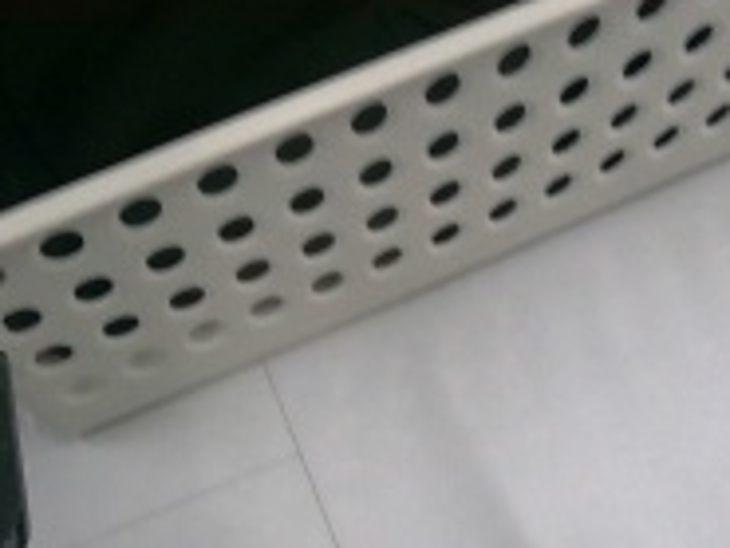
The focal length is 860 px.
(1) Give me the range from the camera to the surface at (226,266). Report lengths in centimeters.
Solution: 17.7
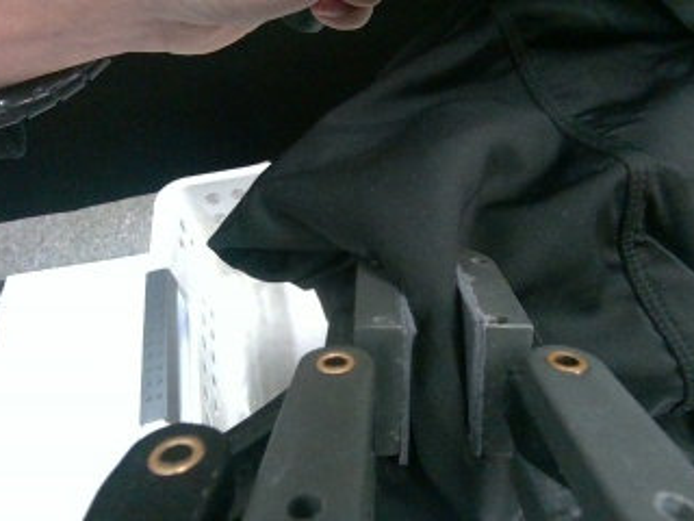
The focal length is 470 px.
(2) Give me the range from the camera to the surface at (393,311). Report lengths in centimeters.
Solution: 8.4
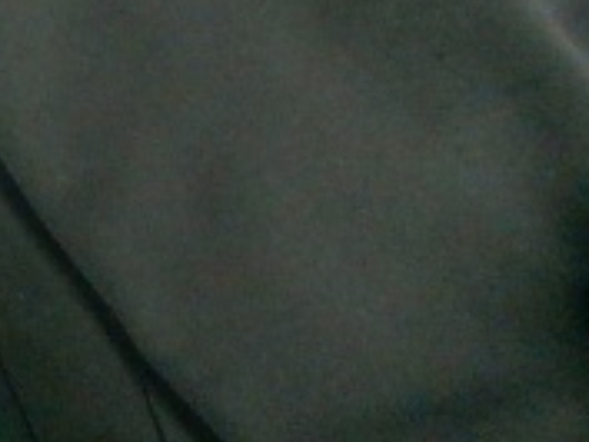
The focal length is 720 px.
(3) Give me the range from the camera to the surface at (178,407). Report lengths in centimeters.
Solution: 8.5
